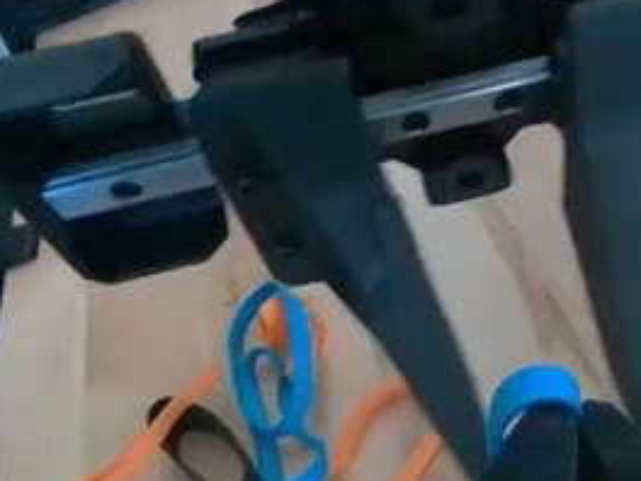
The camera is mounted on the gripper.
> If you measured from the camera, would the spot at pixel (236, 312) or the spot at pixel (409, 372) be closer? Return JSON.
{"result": "spot at pixel (409, 372)"}
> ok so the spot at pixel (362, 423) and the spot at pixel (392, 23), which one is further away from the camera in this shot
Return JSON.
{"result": "spot at pixel (362, 423)"}
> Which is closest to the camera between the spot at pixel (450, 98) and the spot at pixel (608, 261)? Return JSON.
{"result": "spot at pixel (608, 261)"}
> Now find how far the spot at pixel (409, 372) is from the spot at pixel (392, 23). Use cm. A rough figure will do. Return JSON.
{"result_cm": 7}
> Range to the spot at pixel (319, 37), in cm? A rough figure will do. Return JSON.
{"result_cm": 16}
